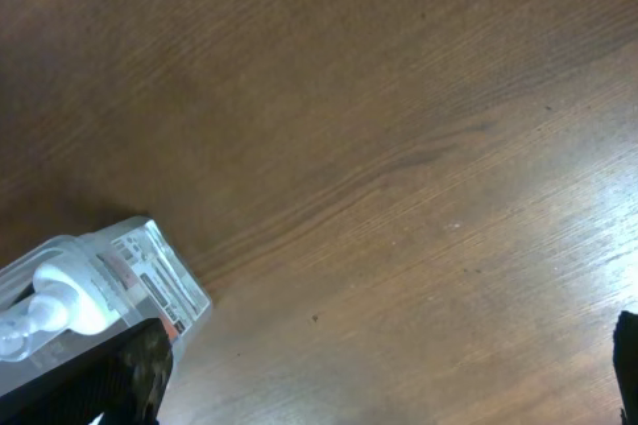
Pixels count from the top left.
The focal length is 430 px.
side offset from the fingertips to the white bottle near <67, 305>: left: 20.8 centimetres
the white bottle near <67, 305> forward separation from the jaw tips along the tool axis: 15.2 centimetres
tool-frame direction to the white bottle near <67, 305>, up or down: down
